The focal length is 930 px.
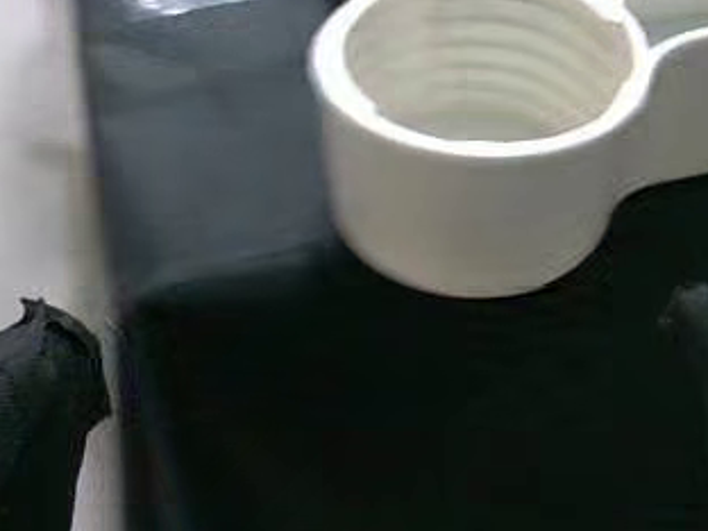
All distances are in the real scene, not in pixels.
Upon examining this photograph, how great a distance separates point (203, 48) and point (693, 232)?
0.129 metres

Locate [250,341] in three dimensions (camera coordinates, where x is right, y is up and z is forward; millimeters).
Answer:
(-21, -16, 192)

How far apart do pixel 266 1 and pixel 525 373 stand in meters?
0.123

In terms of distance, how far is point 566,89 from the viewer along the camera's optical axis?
7.29 inches

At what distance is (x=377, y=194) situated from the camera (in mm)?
166

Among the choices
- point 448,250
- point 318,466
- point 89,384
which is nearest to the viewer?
point 89,384

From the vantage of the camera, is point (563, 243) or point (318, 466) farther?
point (318, 466)

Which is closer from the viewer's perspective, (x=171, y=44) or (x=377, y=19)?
(x=377, y=19)

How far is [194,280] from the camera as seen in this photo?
18.9cm

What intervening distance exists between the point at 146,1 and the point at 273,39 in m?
0.044

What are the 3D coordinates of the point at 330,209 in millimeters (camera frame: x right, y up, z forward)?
(-5, 12, 199)

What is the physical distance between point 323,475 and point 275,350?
38 mm

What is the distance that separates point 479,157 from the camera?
14.9 centimetres

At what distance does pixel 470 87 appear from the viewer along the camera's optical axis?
197 mm

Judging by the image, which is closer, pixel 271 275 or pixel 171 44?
pixel 271 275

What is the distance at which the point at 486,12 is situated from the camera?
184 millimetres

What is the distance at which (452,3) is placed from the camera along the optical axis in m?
0.183

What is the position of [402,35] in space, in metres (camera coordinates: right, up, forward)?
(0.010, 0.045, 0.184)

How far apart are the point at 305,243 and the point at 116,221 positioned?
0.139ft

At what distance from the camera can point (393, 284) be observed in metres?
0.193

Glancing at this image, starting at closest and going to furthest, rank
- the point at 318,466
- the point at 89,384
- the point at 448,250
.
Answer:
1. the point at 89,384
2. the point at 448,250
3. the point at 318,466

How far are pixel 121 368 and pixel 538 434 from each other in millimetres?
103

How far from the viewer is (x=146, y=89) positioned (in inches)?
9.07
